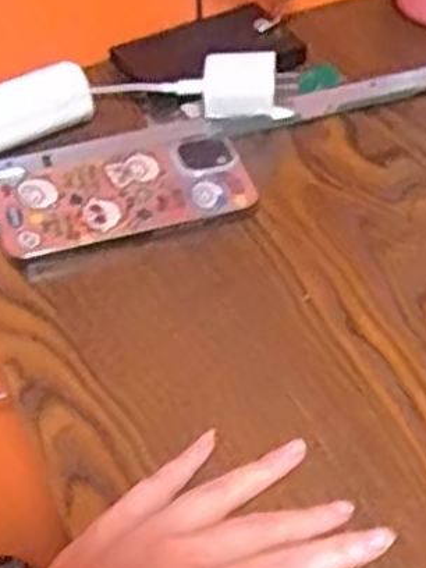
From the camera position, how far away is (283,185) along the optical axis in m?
0.52

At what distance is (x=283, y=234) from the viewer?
0.49m

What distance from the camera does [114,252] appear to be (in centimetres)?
48.2

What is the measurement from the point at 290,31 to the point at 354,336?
278 millimetres

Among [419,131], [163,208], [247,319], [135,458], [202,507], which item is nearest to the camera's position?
[202,507]

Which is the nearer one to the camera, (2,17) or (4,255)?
(4,255)

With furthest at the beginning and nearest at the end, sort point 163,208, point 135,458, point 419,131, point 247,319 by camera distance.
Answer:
point 419,131 > point 163,208 > point 247,319 > point 135,458

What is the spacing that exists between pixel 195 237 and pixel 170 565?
0.21m

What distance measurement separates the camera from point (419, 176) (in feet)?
1.72

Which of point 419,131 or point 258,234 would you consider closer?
point 258,234

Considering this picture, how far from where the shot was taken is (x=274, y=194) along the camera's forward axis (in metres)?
0.51

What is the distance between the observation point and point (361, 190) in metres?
0.52

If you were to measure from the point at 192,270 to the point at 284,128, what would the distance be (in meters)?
0.13

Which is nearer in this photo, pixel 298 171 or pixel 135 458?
pixel 135 458

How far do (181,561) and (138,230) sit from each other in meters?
0.21

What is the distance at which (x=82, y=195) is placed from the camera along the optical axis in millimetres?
500

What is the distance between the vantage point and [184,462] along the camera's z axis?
14.66 inches

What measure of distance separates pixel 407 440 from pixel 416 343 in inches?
2.36

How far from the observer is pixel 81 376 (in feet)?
1.42

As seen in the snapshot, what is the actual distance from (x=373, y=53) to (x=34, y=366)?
13.56 inches

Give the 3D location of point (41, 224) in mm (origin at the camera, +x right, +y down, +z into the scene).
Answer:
(-93, -31, 486)

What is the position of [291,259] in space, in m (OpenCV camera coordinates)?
(0.041, -0.012, 0.473)

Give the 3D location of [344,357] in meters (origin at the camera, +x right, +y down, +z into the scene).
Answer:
(0.063, 0.035, 0.426)
